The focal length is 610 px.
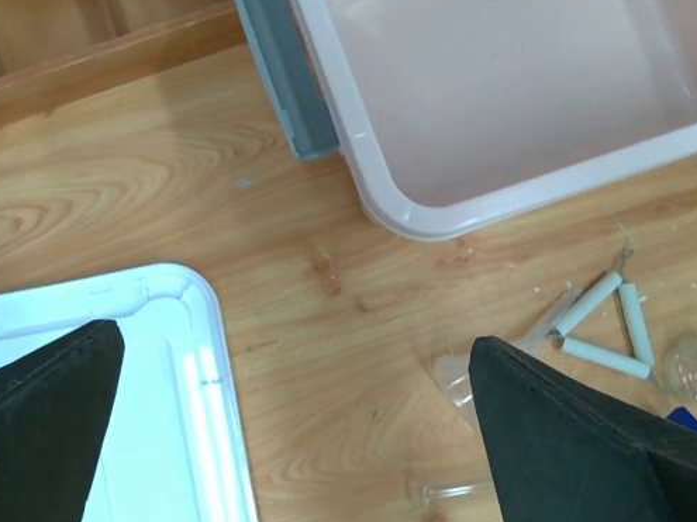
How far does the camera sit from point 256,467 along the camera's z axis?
37.7 cm

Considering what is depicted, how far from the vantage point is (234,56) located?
15.82 inches

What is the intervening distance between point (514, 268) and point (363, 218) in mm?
104

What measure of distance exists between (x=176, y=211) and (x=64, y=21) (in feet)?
0.486

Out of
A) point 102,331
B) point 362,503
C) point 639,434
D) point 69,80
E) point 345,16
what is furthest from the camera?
point 345,16

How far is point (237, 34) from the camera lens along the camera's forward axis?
387mm

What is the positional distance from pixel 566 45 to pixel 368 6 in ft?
0.454

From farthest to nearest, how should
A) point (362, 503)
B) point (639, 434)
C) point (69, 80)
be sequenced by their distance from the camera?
point (362, 503) > point (69, 80) > point (639, 434)

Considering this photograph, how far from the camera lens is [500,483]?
0.416 feet

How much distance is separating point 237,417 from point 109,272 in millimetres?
123

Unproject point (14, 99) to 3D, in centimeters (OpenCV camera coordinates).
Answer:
(-20.3, -9.9, 35.2)

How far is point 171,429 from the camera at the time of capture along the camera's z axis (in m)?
0.368

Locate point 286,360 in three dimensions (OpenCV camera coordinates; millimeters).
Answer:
(-40, 64, 386)

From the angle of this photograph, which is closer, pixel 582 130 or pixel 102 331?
pixel 102 331

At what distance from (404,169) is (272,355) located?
0.148 metres

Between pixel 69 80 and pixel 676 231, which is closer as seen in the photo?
pixel 69 80

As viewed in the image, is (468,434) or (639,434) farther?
(468,434)

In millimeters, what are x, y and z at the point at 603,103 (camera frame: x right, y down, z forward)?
(171, -107, 426)

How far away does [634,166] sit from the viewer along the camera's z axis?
26.7cm

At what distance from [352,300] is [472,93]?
0.161 m

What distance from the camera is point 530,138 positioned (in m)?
0.417

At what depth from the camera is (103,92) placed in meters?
0.389

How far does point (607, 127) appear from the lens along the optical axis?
424mm
